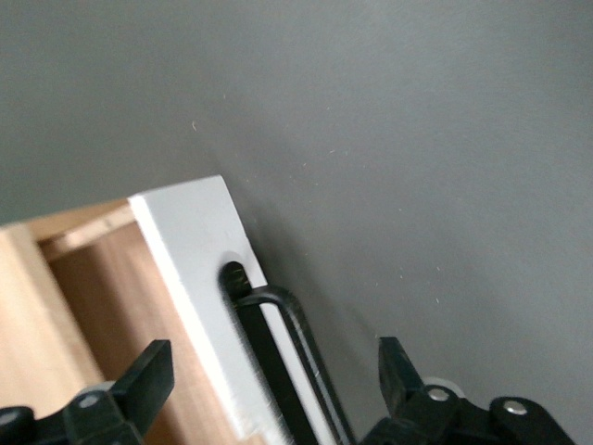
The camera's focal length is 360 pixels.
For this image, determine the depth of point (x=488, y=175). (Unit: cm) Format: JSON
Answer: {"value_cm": 30.6}
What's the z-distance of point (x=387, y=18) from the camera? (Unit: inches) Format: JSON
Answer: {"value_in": 11.7}
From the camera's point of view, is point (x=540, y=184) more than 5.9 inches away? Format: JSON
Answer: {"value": true}
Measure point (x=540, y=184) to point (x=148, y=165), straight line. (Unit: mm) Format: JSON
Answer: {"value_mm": 387}
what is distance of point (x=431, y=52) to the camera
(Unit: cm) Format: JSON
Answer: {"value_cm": 29.5}
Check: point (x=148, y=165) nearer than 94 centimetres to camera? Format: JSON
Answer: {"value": true}
